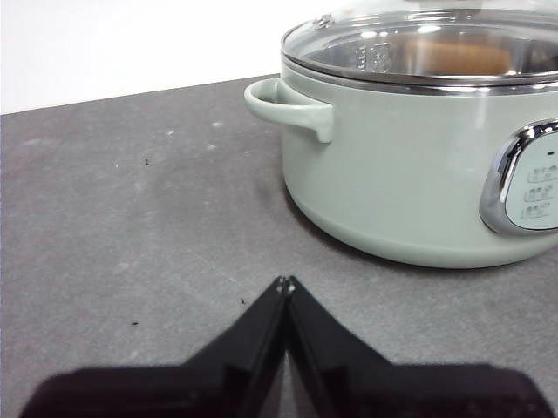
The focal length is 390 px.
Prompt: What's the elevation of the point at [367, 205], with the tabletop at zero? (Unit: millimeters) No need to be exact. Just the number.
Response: 60

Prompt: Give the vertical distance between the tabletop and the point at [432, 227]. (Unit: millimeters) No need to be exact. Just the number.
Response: 54

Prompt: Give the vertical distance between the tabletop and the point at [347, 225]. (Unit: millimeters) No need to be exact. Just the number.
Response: 39

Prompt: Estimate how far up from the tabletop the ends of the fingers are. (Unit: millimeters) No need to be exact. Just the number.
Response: 109

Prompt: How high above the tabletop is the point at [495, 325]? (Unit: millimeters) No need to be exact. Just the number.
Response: 0

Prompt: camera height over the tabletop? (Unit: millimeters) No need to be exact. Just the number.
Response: 207

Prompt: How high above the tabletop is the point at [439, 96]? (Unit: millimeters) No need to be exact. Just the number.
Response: 133

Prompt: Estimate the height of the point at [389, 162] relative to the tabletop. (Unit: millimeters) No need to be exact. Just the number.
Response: 94

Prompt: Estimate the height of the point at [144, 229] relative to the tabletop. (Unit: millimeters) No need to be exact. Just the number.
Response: 0

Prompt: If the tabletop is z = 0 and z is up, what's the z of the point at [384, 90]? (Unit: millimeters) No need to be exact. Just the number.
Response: 134

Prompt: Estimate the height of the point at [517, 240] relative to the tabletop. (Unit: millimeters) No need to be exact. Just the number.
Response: 44

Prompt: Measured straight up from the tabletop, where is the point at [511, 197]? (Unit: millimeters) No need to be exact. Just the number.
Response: 81

